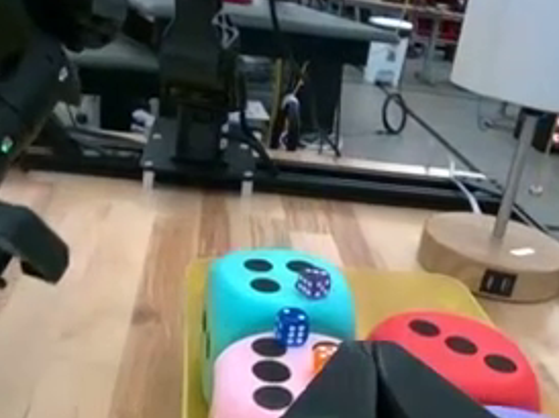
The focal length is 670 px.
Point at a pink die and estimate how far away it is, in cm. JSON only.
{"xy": [262, 372], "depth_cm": 29.8}
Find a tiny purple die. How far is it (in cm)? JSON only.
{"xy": [313, 278], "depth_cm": 37.3}
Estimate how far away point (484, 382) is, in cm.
31.8
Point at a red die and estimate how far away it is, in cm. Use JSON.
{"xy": [458, 345], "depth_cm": 34.5}
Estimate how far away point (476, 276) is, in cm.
59.2
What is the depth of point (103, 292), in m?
0.500
